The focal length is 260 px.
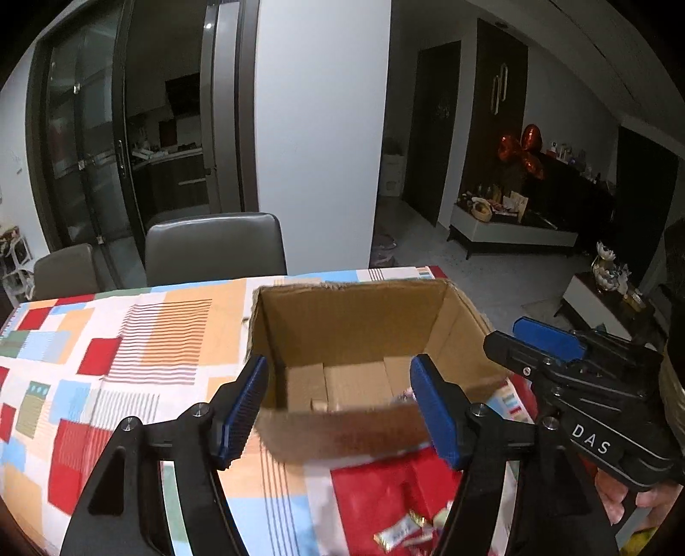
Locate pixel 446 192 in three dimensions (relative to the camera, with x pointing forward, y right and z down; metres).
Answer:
(2.369, 1.077, -0.996)

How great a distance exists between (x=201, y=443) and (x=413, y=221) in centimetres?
291.8

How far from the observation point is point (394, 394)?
334mm

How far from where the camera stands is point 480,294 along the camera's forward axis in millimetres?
1742

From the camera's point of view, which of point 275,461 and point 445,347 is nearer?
point 275,461

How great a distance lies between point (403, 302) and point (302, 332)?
12.8cm

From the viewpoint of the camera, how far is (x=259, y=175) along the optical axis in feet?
3.615

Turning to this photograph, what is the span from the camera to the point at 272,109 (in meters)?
0.917

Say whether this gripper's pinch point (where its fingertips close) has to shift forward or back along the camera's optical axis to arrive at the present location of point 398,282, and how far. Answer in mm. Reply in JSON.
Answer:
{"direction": "forward", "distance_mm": 167}

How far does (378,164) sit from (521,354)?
4.093 ft

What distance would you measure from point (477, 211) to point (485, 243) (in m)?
0.441

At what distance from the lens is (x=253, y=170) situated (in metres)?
1.079

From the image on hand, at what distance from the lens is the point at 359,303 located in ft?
0.987

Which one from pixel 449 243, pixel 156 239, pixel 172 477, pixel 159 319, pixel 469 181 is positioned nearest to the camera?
pixel 172 477

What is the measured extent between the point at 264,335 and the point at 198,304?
27.4 centimetres

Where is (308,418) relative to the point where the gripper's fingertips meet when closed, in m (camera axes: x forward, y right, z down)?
(0.040, -0.022, 0.056)

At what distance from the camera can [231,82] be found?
2.823ft

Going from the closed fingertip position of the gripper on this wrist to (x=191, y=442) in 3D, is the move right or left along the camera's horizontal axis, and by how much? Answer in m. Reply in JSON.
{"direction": "left", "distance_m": 0.044}

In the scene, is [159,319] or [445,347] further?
[159,319]

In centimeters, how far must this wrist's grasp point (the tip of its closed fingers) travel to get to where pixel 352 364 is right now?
25.3

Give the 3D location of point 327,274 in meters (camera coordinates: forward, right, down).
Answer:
(0.565, -0.025, -0.035)

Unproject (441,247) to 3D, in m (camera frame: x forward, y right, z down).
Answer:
(2.285, 0.944, -0.399)

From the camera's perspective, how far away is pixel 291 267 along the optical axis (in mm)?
1454

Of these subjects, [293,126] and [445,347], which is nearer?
[445,347]

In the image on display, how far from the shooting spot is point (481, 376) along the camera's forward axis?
0.240m

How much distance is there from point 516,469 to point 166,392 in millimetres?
510

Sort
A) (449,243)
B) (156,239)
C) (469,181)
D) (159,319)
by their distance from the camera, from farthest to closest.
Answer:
(449,243) → (469,181) → (156,239) → (159,319)
